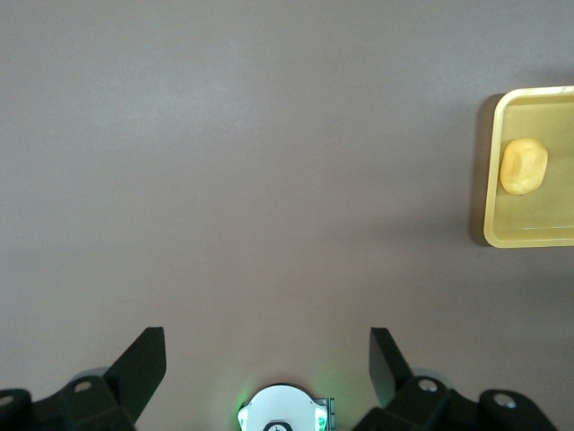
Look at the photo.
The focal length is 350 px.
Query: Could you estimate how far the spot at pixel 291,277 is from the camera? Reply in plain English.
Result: The distance between the lens and the spot at pixel 291,277 is 65 centimeters.
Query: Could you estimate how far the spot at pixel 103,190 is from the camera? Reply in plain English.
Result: The distance between the lens and the spot at pixel 103,190 is 63 centimeters.
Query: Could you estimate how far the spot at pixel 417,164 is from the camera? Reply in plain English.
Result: The distance between the lens and the spot at pixel 417,164 is 59 centimeters.
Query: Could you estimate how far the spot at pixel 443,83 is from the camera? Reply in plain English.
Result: The distance between the lens and the spot at pixel 443,83 is 56 centimeters.
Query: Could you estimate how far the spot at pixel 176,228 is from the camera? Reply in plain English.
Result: The distance between the lens and the spot at pixel 176,228 is 64 centimeters.
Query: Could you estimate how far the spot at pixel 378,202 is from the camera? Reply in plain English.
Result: The distance between the lens and the spot at pixel 378,202 is 61 centimeters.
